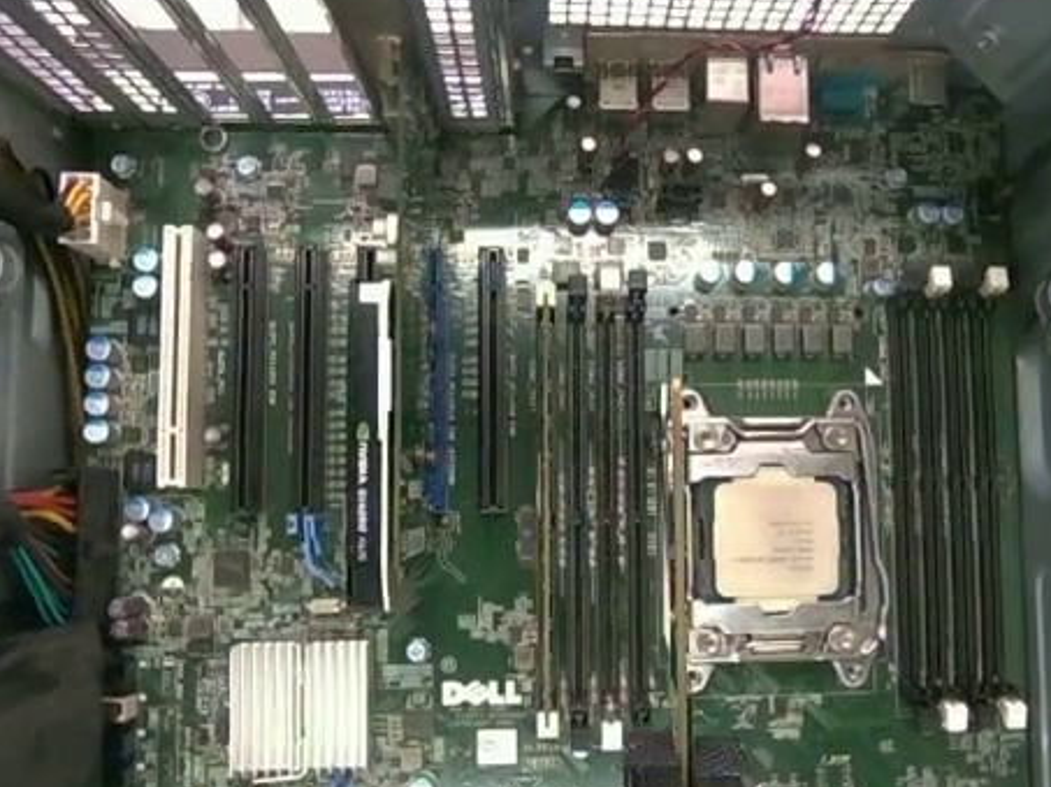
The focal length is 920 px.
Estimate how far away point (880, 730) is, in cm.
31.8
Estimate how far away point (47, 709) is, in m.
0.245
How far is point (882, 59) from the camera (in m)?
0.311
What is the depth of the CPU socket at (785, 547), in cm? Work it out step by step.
Real size ≈ 8.2 cm
Edge pixels: (782, 418), (788, 660)
Apparent size = √((788 - 782)² + (660 - 418)²) = 242 px
Distance from the camera = focal length × real size / apparent size = 920 × 8.2 / 242 = 31.2 cm
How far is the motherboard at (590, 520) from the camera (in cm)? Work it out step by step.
Real size ≈ 30.7 cm
Edge pixels: (124, 551), (1016, 492)
Apparent size = √((1016 - 124)² + (551 - 492)²) = 894 px
Distance from the camera = focal length × real size / apparent size = 920 × 30.7 / 894 = 31.6 cm
